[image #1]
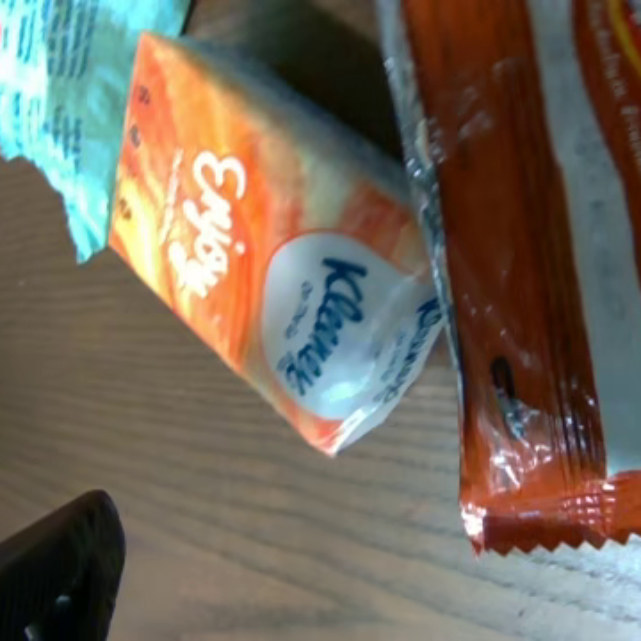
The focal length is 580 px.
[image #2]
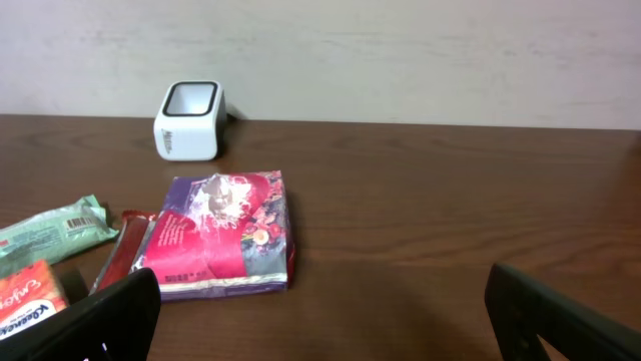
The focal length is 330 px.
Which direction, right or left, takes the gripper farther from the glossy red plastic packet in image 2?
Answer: right
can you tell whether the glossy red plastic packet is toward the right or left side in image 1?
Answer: right
